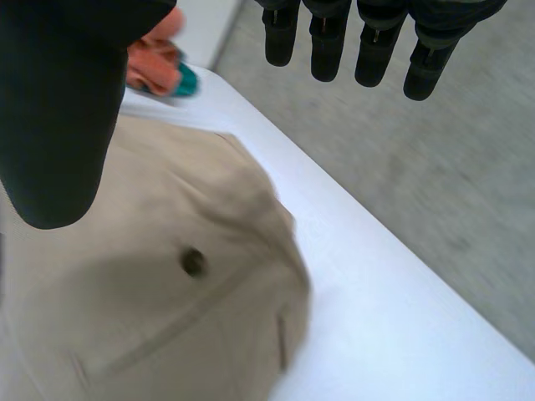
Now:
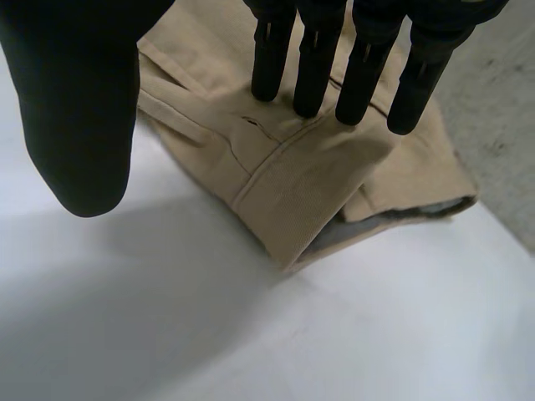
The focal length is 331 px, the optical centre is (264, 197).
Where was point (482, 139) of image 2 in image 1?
[442, 239]
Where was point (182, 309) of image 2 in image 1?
out of view
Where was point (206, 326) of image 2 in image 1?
out of view
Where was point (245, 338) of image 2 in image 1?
out of view
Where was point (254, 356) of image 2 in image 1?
out of view
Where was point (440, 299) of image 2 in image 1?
out of view
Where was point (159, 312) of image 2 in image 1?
out of view
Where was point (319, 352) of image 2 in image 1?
out of view
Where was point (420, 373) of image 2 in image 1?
out of view
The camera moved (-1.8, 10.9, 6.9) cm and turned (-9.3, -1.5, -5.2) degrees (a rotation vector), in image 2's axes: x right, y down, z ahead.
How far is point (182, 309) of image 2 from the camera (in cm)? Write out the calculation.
Match in image 1: out of view, so can't triangulate
Depth ≈ 18.4 cm
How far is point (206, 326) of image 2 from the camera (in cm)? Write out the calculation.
Match in image 1: out of view, so can't triangulate
Depth ≈ 18.6 cm
